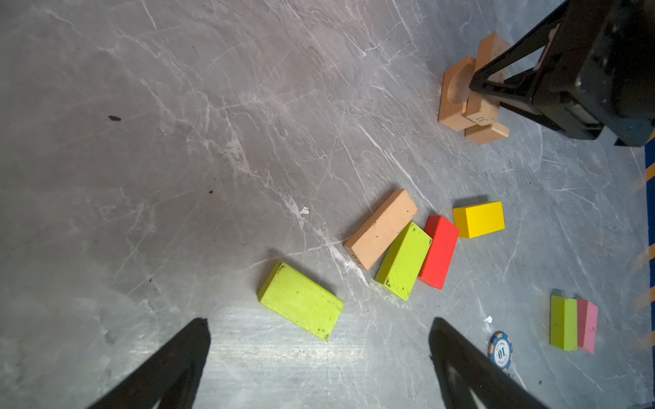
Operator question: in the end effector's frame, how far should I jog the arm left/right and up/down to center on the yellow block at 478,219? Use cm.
17.2 right, 3.9 down
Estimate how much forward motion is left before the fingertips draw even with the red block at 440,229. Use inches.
4.9
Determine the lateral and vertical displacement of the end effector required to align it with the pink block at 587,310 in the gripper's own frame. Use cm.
37.1 right, 17.9 down
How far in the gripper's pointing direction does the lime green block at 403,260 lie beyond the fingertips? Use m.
0.098
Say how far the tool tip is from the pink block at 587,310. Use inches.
17.3
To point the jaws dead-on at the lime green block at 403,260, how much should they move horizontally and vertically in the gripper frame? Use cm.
7.7 right, 4.9 down
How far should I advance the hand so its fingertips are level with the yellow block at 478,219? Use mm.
146
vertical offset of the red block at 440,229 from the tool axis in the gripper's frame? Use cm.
3.6 down
